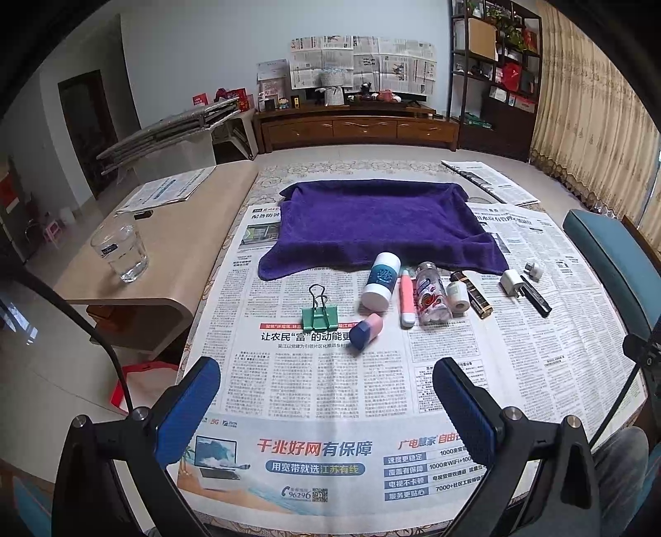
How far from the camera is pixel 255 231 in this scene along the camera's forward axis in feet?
1.474

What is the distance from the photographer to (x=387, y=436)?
21.3 cm

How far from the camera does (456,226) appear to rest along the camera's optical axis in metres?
0.414

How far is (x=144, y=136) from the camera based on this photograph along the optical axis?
3.218 ft

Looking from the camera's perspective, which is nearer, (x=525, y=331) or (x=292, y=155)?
(x=525, y=331)

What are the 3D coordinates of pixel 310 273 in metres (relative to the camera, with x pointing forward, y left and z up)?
(0.365, 0.025, 0.020)

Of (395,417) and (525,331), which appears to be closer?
(395,417)

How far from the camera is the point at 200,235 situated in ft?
1.273

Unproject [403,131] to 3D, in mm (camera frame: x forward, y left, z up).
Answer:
(1862, -675, 1377)

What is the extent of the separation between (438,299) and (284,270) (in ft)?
0.699

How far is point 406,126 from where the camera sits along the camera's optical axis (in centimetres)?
182.7

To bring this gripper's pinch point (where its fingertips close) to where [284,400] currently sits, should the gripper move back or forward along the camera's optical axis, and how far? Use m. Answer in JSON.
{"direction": "forward", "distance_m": 0.115}

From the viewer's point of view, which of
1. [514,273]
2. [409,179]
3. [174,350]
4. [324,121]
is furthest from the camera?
[324,121]

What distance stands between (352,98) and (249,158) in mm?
1025

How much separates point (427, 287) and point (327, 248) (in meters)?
0.145

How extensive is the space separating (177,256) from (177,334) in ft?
0.406

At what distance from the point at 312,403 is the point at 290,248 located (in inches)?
8.30

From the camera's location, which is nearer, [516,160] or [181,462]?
[181,462]

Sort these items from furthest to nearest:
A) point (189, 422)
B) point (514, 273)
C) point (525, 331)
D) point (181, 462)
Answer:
point (514, 273)
point (525, 331)
point (181, 462)
point (189, 422)

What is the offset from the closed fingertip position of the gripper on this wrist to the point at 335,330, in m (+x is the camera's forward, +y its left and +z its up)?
(0.169, -0.010, -0.016)

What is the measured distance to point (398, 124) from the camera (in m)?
1.817

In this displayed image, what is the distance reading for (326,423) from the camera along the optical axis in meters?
0.227

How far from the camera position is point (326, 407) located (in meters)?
0.238

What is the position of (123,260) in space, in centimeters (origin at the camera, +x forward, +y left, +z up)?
(28.7, 30.2, 4.0)

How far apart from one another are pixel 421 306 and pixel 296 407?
187mm

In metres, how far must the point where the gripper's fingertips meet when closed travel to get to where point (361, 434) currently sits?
0.142

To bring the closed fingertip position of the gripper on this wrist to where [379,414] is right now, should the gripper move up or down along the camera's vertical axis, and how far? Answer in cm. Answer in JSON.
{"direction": "down", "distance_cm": 9.2}
